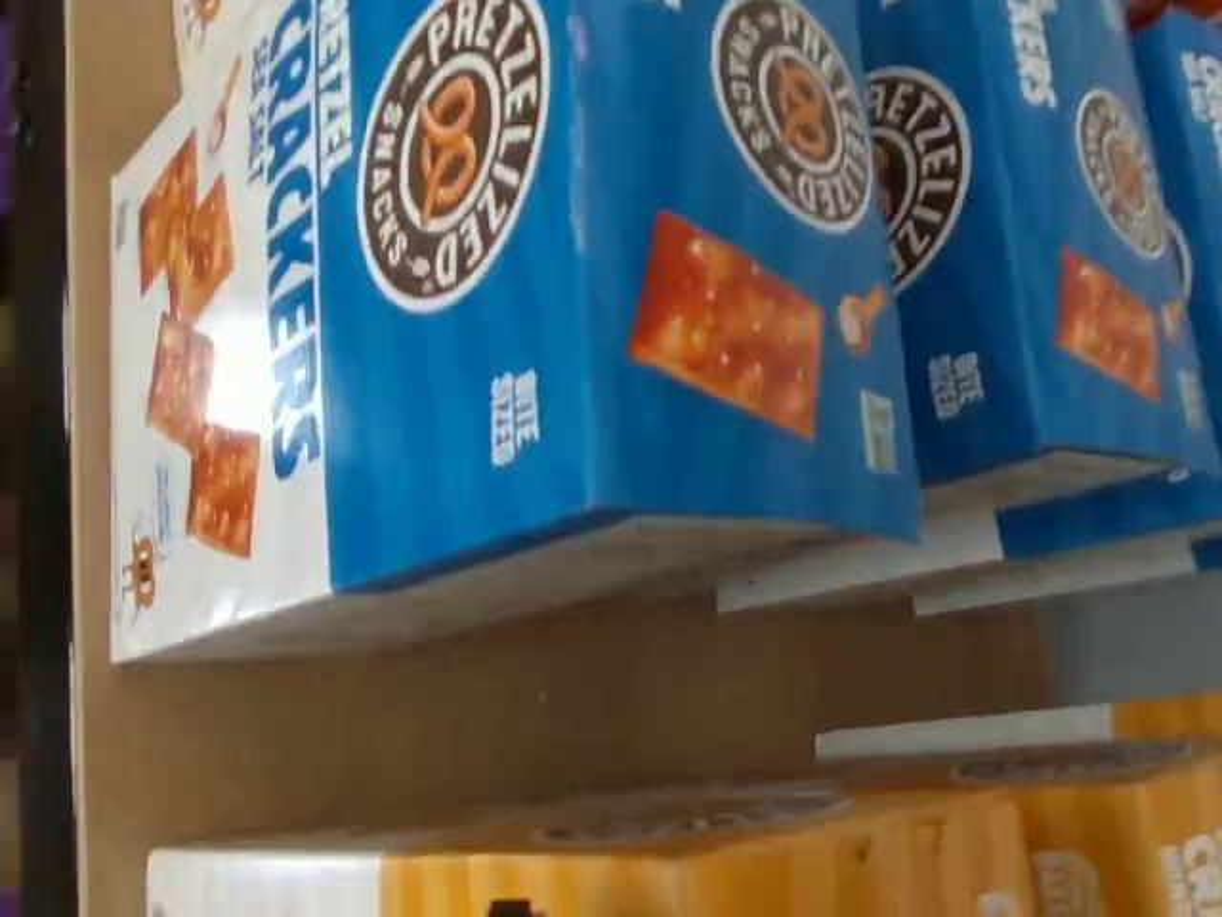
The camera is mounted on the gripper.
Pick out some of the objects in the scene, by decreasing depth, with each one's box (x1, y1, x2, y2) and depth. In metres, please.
- blue cracker box: [911, 485, 1222, 617], 0.409 m
- yellow cracker box: [815, 692, 1222, 760], 0.358 m
- blue cracker box: [861, 0, 1218, 504], 0.242 m
- blue cracker box: [113, 0, 920, 659], 0.190 m
- yellow cracker box: [147, 783, 1035, 917], 0.156 m

